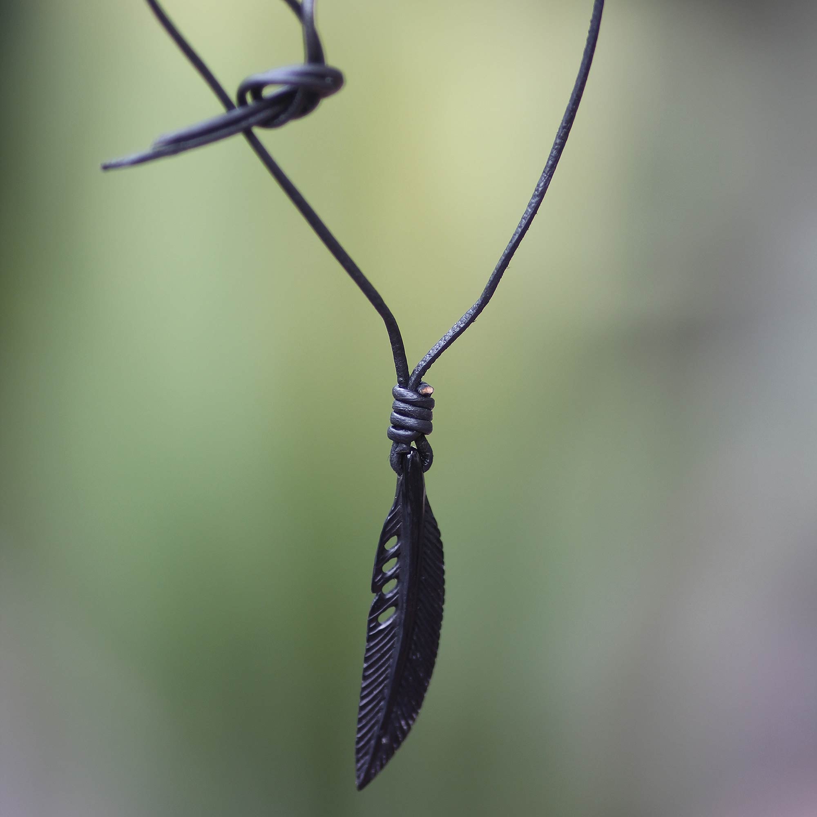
How wide do my fingers need to spread to hold the hanging pendant located at [399, 621], in cm? Tell me briefly.
Answer: Best guess: 1.1 cm.
From where this photo was taken, how far away is the hanging pendant located at [399, 621], in cm? Tell me briefly.
Answer: Close to 12.7 cm.
How wide should I open the fingers to get around the knotted cord loop located at [411, 424], in cm? Tell me briefly.
Answer: The knotted cord loop located at [411, 424]: about 0.6 cm.
